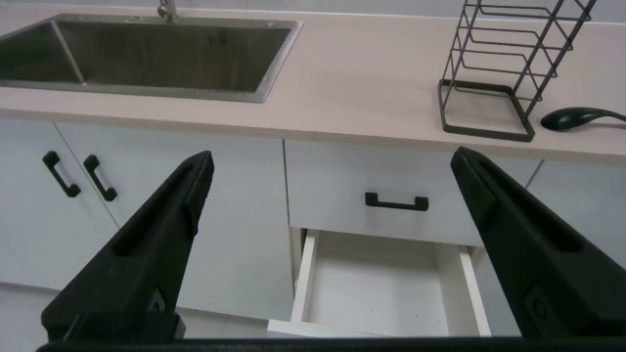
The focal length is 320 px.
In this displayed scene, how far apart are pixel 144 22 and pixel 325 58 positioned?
0.514 metres

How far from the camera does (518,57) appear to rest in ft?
2.180

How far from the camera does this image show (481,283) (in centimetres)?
67.1

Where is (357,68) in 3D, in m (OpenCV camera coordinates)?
(0.083, -0.211, 0.596)

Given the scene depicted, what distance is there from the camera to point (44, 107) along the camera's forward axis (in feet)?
1.589

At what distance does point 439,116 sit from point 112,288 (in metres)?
0.474

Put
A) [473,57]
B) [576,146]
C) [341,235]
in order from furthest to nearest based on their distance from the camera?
[341,235] → [473,57] → [576,146]

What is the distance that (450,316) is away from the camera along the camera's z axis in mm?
630

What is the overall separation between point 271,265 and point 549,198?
516 mm

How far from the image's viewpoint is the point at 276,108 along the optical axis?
48.0 centimetres

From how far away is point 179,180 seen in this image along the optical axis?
0.353ft

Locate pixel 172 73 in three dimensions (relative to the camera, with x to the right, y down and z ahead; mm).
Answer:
(-386, -298, 874)

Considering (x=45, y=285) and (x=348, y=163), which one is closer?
(x=348, y=163)

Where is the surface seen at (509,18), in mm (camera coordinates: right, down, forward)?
(525, -442, 853)

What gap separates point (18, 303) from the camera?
37.88 inches

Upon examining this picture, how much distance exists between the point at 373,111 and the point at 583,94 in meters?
0.372

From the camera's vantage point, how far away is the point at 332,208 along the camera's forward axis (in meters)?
0.553

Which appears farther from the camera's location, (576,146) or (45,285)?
(45,285)

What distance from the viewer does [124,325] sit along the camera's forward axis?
6.6 cm

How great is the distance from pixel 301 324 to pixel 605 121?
540 millimetres

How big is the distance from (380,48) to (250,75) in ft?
1.146

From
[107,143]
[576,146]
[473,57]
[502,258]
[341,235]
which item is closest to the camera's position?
[502,258]

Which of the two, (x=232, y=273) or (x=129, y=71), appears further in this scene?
(x=129, y=71)
